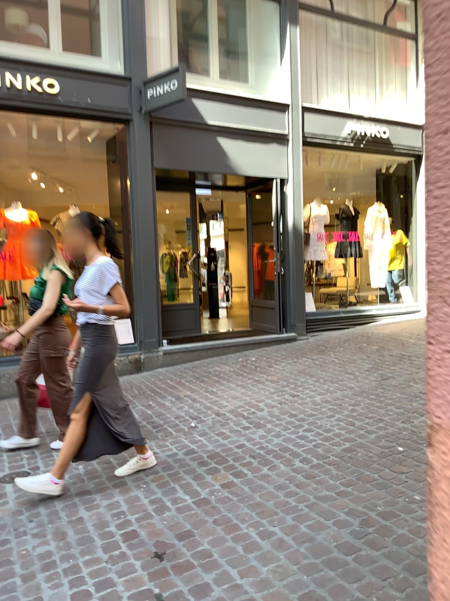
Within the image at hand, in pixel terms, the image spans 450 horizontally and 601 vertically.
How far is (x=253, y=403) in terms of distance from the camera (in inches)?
175

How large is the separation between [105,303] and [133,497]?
113 centimetres

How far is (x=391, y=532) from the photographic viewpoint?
7.36 ft

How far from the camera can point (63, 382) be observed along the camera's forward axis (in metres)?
3.74

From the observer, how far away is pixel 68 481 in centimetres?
313

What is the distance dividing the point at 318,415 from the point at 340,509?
1463 mm

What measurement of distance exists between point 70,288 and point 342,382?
2719 millimetres

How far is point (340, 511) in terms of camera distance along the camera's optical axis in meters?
2.46

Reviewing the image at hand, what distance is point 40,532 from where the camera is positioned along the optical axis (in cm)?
257

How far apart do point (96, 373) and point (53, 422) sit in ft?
4.01

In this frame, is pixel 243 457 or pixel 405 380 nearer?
pixel 243 457

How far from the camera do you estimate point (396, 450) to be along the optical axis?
3088 mm

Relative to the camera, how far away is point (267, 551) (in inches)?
86.7

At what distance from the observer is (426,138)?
625mm

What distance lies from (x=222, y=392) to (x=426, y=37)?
4499 millimetres

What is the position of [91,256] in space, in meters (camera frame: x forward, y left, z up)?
(3.03, 0.82, 0.26)

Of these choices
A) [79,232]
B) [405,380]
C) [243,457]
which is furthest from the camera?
[405,380]

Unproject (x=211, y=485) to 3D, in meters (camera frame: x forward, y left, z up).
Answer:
(2.90, 0.09, -1.09)

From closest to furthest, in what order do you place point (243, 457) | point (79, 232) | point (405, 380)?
1. point (79, 232)
2. point (243, 457)
3. point (405, 380)

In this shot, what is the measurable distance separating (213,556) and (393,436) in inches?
64.1

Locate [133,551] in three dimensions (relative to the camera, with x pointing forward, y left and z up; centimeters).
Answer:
(230, 42, -116)
